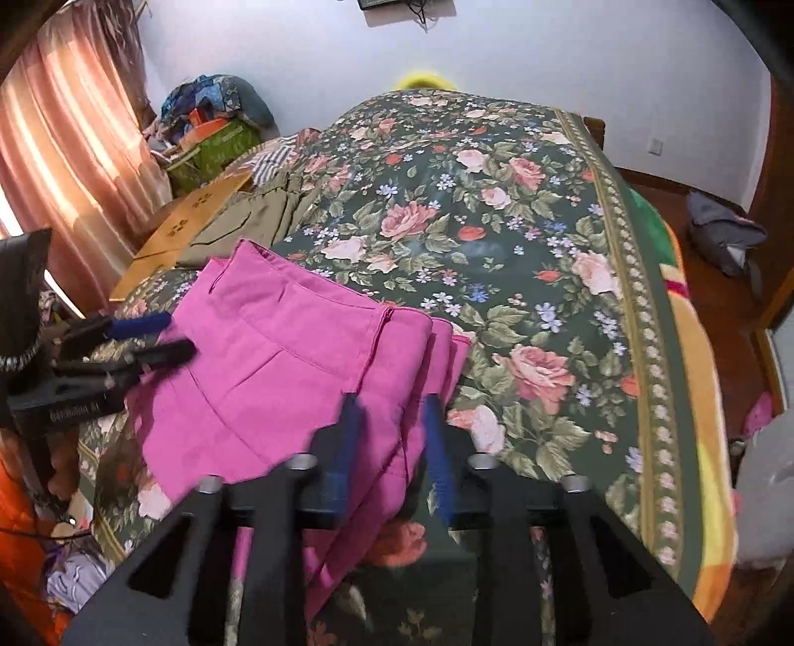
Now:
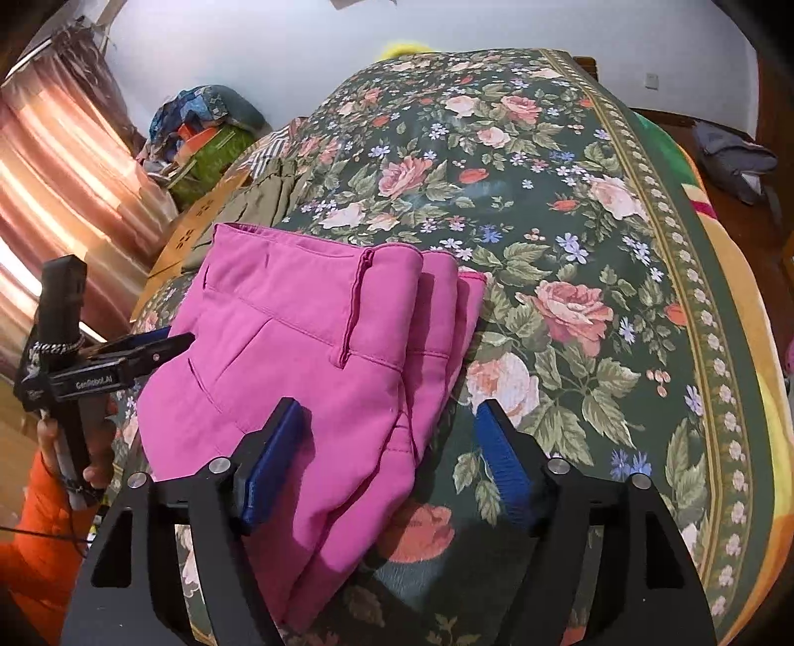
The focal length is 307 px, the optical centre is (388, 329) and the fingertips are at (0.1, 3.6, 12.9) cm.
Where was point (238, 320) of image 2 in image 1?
[246, 342]
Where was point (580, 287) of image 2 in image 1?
[549, 354]
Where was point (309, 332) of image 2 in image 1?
[323, 367]
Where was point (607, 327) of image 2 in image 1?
[567, 391]
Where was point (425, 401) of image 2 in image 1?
[417, 439]
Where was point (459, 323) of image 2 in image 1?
[447, 378]
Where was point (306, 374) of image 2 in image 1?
[315, 406]
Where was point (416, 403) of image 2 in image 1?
[410, 439]
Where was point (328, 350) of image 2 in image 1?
[341, 385]
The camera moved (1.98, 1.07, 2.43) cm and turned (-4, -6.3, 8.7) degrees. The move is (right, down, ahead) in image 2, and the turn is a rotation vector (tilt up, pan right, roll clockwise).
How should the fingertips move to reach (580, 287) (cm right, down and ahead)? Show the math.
Match in image 1: (549, 354)
Lens distortion: too large to triangulate
Estimated depth ≈ 15.7 cm
Right of the camera ≈ 11.6 cm
Down from the camera ≈ -2.5 cm
Offset = (right, down, depth) - fingertips = (11.6, -2.5, 15.7) - (0.1, 3.6, 12.9) = (11.5, -6.1, 2.8) cm
Between the fingers? no
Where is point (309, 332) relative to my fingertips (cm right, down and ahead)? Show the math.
Match in image 1: (323, 367)
Lens distortion: small
Without the rotation = (323, 367) rotated by (4, 6.3, -8.7) degrees = (363, 352)
Shift in x = 363 - 309 = 54 px
Pixels from centre = 363 - 388 = -25 px
Depth = (focal length * move right - pixels from centre * move ahead) / shift = (307 * 1.98 - (-25) * 2.43) / 54 = (607.86 - (-60.75)) / 54 = 668.61 / 54 = 12.4 cm
Right of the camera = (x - centre x) * depth / focal length = (309 - 388) * 12.4 / 307 = -3.2 cm
Down from the camera = (y - centre y) * depth / focal length = (332 - 329) * 12.4 / 307 = 0.1 cm
Offset = (right, down, depth) - fingertips = (-3.2, 0.1, 12.4) - (0.1, 3.6, 12.9) = (-3.3, -3.5, -0.5) cm
Between the fingers? no
